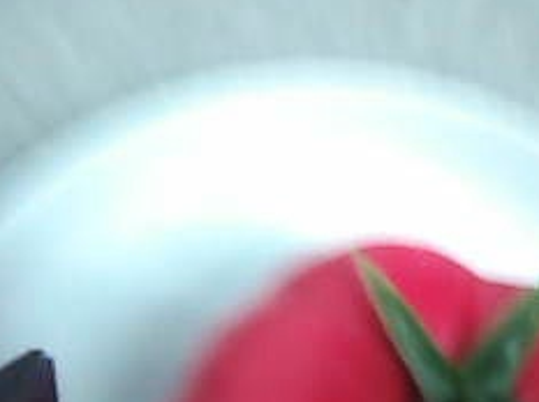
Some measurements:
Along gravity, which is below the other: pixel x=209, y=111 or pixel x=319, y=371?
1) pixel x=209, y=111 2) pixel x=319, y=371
1
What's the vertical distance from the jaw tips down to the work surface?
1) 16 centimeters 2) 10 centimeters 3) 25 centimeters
2
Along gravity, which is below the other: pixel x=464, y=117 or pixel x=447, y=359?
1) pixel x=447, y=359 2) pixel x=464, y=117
2
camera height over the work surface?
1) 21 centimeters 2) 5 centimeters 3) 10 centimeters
1
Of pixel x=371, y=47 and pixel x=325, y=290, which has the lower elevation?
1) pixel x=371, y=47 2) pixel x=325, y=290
1
